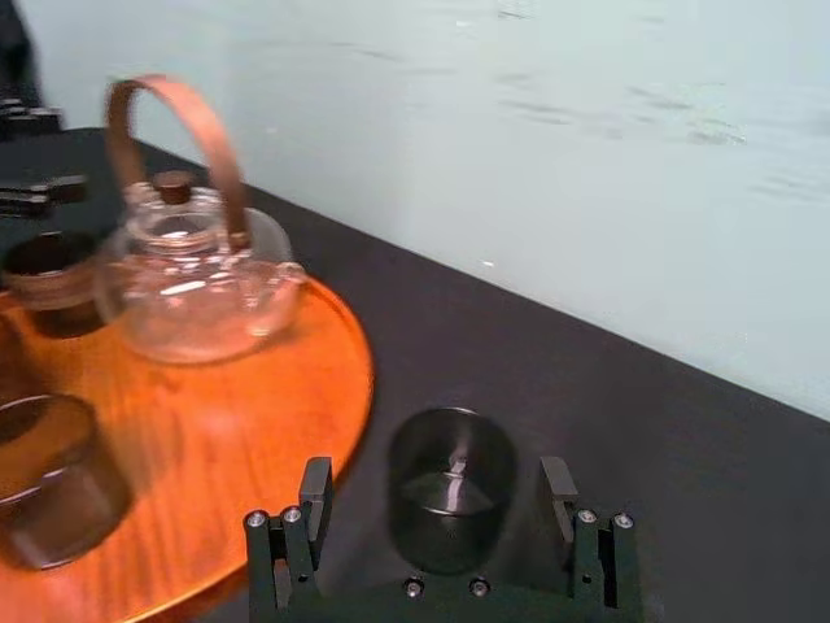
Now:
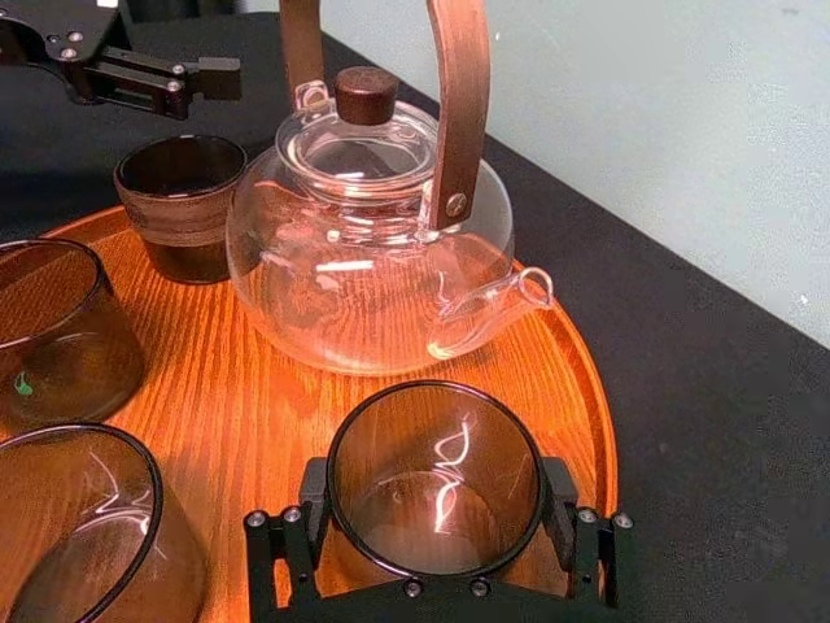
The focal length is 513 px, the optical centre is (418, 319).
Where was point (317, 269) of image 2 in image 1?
[165, 293]
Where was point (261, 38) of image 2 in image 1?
[80, 149]
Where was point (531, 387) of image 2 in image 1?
[324, 345]
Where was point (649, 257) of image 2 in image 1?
[399, 258]
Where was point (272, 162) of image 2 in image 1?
[120, 237]
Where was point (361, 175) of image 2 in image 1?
[181, 233]
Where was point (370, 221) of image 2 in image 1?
[193, 258]
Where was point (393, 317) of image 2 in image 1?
[220, 315]
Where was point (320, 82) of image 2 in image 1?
[144, 183]
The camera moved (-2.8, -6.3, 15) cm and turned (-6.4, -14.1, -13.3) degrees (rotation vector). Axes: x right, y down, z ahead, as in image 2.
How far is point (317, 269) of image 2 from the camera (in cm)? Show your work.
In image 1: (165, 293)
Lens distortion: small
Corrected for the turn = (165, 293) rotated by (6.4, 14.1, 13.3) degrees = (322, 200)
Disparity in y = 200 - 269 = -69 px
Pixels from centre = 200 - 319 = -119 px
Depth = (focal length × move down - pixels from centre × move ahead) / disparity = (513 × (-6.3) - (-119) × 15) / (-69) = (-3231.9 - (-1785)) / (-69) = -1446.9 / (-69) = 21.0 cm
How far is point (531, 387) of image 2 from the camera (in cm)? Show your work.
In image 1: (324, 345)
Lens distortion: small
Corrected for the turn = (324, 345) rotated by (6.4, 14.1, 13.3) degrees = (453, 280)
Disparity in y = 280 - 387 = -107 px
Pixels from centre = 280 - 319 = -39 px
Depth = (focal length × move down - pixels from centre × move ahead) / disparity = (513 × (-6.3) - (-39) × 15) / (-107) = (-3231.9 - (-585)) / (-107) = -2646.9 / (-107) = 24.7 cm
